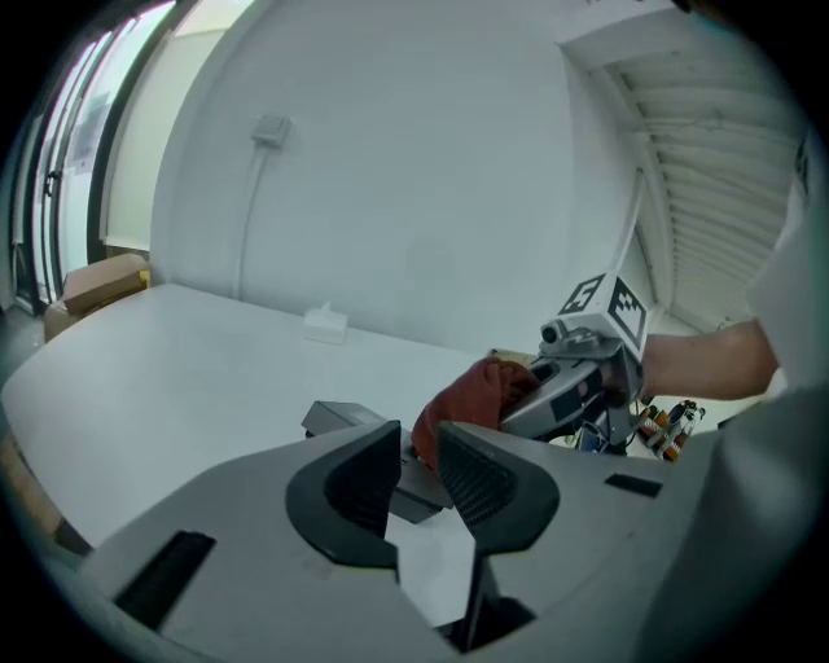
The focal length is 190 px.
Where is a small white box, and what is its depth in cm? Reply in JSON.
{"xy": [323, 323], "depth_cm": 42.4}
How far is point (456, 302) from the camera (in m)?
0.699
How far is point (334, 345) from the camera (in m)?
0.448
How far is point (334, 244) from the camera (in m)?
0.505
